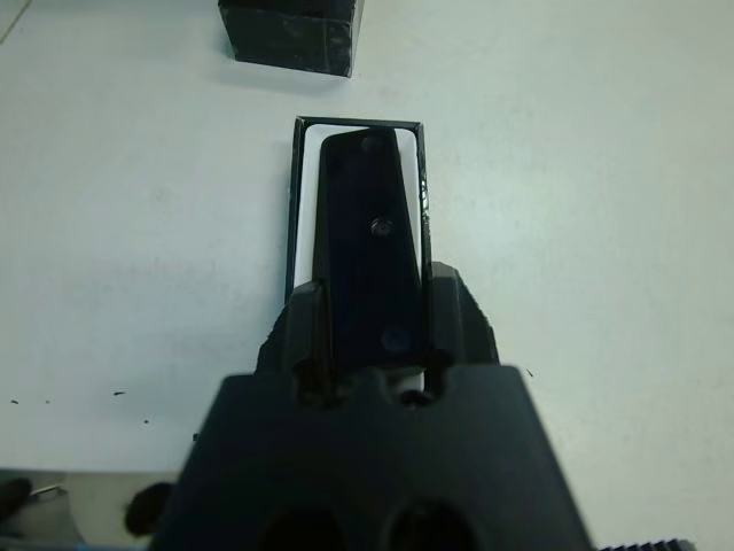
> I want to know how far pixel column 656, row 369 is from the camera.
0.139 meters.
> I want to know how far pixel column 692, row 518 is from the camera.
0.127 meters.
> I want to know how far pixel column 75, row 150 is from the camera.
0.139 meters.
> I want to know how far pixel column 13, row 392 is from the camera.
0.118 meters.
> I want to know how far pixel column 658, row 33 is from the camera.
0.182 meters.
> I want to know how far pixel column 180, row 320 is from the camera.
0.128 meters.
